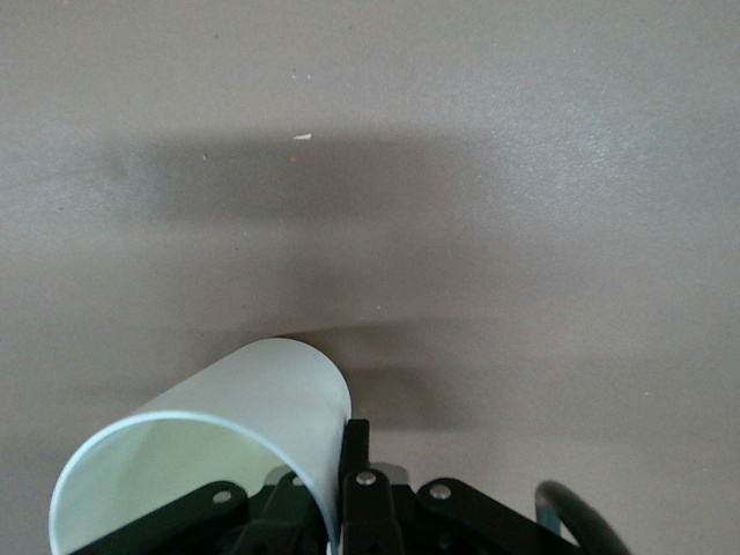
Prompt: How distant is the surface at (x=386, y=449) from the surface at (x=392, y=308)?
Response: 2.4 in

Prompt: Let me know the depth of the cup @ (x=221, y=445). It may not be in the frame, in which case answer 'absent'.
Response: 7.0 in

